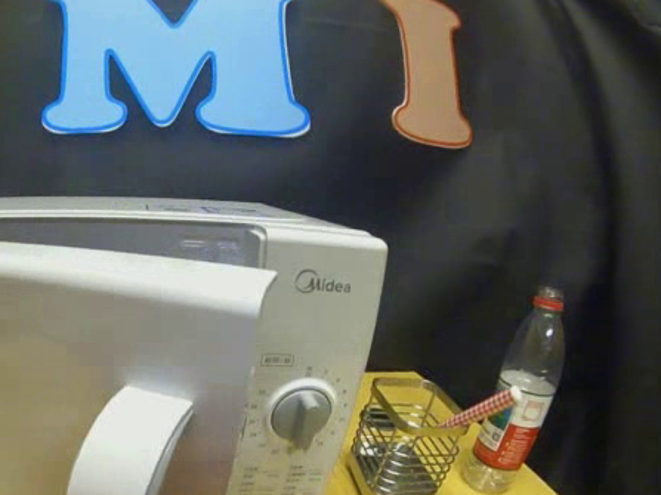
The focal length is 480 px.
Input: Let me know the depth of the control dial seen at (x=302, y=412).
Output: Looks like 26.7 centimeters.
Input: Is the white microwave seen at (x=312, y=302) less than 10 centimeters away from where the picture was taken?
Output: no
Input: What's the camera depth reading for pixel (x=19, y=89)?
Output: Roughly 51.9 centimeters.
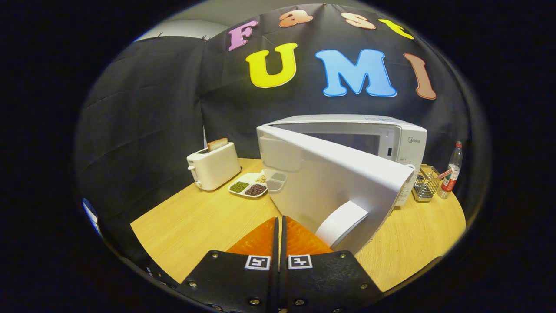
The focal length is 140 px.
Input: Let me know the depth of the white toaster seen at (x=214, y=167).
Output: Looks like 49.7 centimeters.
Input: Is the food tray seen at (x=252, y=184) less than 23 centimeters away from where the picture was taken?
Output: no
Input: What's the camera depth reading for the round wooden bench seen at (x=196, y=221)?
Output: Roughly 34.1 centimeters.
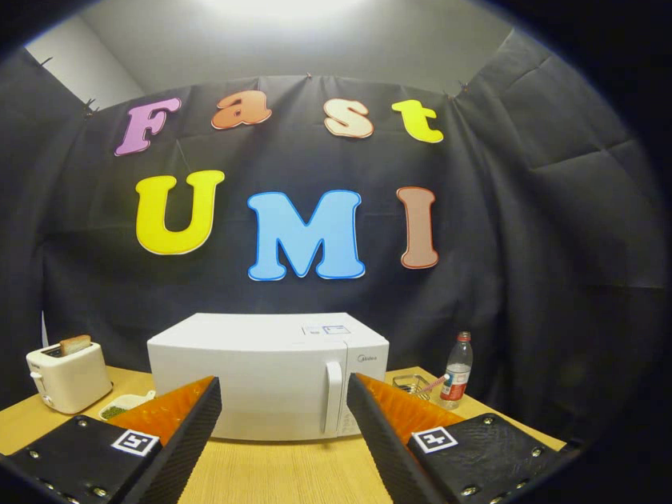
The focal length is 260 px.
Input: Let me know the depth of the white microwave seen at (x=267, y=374).
Output: Looks like 35.2 centimeters.
Input: Is the plastic bottle seen at (x=457, y=370) less than 73 centimeters away from where the picture was taken?
Output: yes
Input: What's the camera depth reading for pixel (x=118, y=114)?
Output: Roughly 69.7 centimeters.
